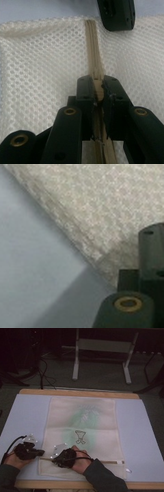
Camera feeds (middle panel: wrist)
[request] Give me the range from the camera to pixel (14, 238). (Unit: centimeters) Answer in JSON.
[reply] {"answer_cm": 11.0}
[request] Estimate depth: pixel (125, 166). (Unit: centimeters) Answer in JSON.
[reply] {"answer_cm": 11.6}
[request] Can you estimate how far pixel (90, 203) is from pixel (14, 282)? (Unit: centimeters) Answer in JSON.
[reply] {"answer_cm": 3.5}
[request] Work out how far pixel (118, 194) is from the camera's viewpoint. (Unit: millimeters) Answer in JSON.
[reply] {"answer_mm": 112}
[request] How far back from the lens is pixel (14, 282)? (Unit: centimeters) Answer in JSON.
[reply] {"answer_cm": 10.6}
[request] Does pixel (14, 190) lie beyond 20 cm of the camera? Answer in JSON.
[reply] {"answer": false}
